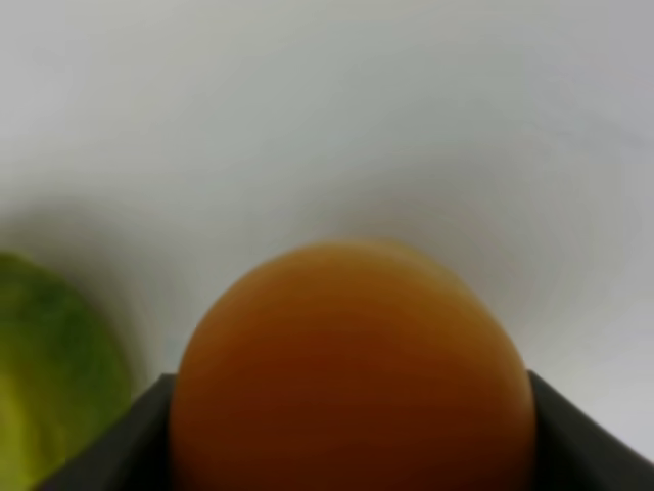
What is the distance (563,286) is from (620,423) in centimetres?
7.7

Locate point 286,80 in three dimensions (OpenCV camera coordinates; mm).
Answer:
(-11, -46, 168)

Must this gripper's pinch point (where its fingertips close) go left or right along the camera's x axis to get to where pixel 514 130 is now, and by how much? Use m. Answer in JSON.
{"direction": "right", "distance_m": 0.045}

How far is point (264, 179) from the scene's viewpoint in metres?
0.175

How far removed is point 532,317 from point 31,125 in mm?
153

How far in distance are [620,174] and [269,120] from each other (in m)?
0.095

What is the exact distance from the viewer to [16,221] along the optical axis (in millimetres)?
185

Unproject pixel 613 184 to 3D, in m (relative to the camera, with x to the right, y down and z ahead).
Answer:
(0.076, -0.017, 0.165)

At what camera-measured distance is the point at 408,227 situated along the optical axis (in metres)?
0.174

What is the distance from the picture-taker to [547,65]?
0.528 ft

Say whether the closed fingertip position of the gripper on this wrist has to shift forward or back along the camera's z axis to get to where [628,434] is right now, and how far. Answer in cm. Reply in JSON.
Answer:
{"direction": "back", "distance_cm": 2.2}

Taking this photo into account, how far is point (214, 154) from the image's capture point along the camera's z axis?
0.175 metres

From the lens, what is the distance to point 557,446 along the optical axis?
4.04 inches

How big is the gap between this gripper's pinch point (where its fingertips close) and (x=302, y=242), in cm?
6.8

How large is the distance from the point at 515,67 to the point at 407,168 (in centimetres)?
3.8

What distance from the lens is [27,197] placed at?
0.184 metres

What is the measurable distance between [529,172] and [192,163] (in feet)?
0.307

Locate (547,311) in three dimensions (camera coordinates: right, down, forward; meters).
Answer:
(0.062, 0.017, 0.174)

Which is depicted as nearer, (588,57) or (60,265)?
(588,57)

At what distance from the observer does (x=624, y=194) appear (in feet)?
0.544

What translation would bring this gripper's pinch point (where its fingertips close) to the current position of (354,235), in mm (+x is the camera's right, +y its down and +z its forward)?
(3, -35, 56)

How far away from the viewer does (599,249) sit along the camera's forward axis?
0.556 feet

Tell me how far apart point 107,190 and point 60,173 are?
0.015 meters
